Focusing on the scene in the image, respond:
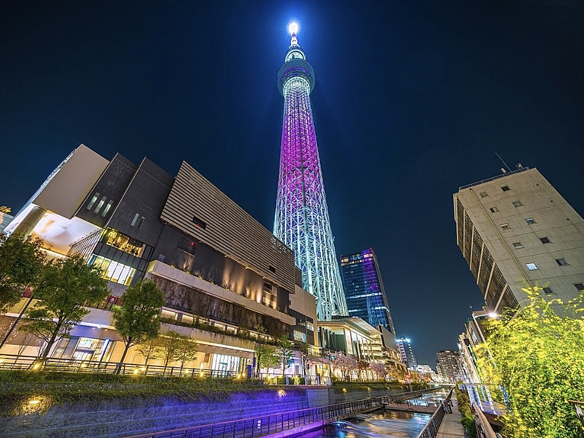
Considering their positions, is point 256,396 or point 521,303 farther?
point 521,303

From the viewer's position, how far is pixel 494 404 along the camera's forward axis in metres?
23.7

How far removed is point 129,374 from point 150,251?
583 inches

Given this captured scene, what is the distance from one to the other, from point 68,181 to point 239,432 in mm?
27619

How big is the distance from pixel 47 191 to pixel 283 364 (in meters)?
32.7

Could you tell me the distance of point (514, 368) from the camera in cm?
787

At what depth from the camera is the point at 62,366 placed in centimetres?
1386

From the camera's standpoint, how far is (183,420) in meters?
14.7

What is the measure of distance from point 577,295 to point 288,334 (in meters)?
35.3

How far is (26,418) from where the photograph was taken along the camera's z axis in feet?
31.6

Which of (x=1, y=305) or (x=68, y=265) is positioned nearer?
(x=1, y=305)

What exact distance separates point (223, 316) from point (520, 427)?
29.1m

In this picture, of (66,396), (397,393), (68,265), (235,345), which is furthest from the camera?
(397,393)

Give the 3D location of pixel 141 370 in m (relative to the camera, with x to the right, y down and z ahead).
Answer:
(-13.03, 13.05, 20.87)

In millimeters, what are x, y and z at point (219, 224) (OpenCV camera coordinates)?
(-10675, 798, 35867)

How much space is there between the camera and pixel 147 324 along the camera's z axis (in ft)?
58.6

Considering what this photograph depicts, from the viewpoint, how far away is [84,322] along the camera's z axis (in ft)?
64.0

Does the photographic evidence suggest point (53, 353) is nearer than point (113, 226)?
Yes

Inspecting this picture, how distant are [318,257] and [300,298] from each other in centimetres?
1488

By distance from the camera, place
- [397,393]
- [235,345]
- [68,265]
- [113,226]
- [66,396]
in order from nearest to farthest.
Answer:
[66,396] < [68,265] < [113,226] < [235,345] < [397,393]

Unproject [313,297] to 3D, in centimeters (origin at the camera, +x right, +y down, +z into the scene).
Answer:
(457, 1760, 5575)

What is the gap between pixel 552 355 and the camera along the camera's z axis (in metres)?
6.58

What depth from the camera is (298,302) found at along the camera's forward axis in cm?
4948
